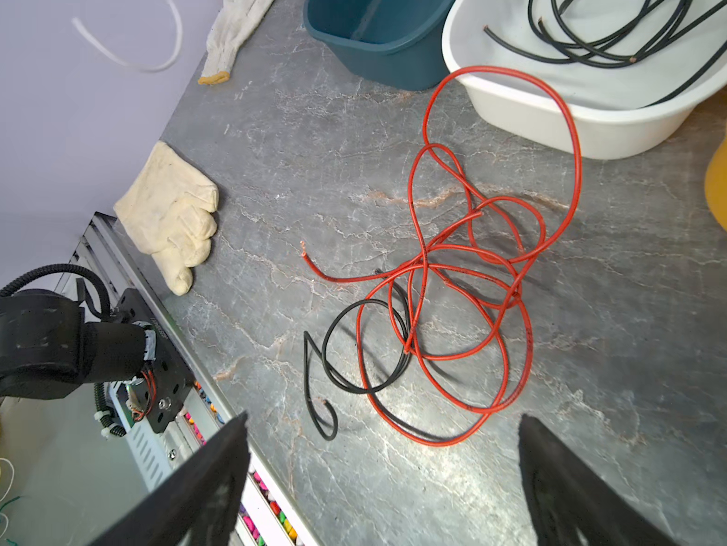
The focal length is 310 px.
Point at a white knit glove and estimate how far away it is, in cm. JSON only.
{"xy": [165, 207], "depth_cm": 44.0}
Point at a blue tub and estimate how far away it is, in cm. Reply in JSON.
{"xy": [379, 28], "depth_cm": 33.7}
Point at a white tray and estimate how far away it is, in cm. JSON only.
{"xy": [620, 128], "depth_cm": 16.9}
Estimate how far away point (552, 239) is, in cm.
17.9
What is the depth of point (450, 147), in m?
0.271
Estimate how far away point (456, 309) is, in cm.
23.8
